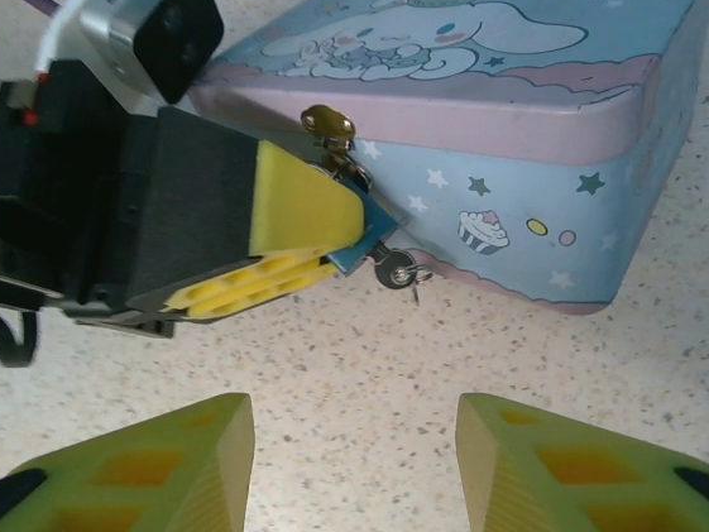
Centering the tool tip on the brass hasp near x=325, y=121 calls for a sideways translation of 0.9 centimetres left.
Measured sideways from the fingers, the position of the padlock near x=386, y=264 is 1.1 centimetres right.
Measured along the approach axis, the fingertips are short of the padlock near x=386, y=264 by 7.0 centimetres.
